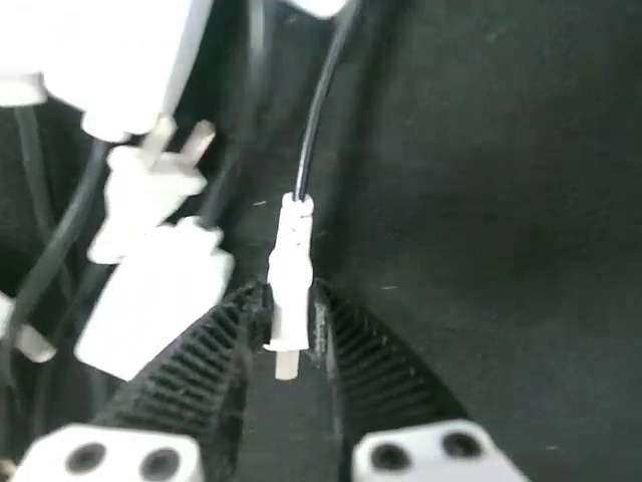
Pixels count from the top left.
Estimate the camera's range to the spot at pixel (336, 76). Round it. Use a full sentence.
The spot at pixel (336, 76) is at a depth of 0.12 meters.
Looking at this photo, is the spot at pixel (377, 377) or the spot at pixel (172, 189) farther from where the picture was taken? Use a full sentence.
Between the spot at pixel (377, 377) and the spot at pixel (172, 189), the one lying at greater depth is the spot at pixel (172, 189).
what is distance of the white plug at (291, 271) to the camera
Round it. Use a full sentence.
Seen from the camera, the white plug at (291, 271) lies at a depth of 0.12 meters.
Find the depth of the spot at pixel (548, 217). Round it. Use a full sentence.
The camera depth at the spot at pixel (548, 217) is 0.14 meters.
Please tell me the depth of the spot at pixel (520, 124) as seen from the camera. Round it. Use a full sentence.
In camera coordinates, the spot at pixel (520, 124) has a depth of 0.13 meters.
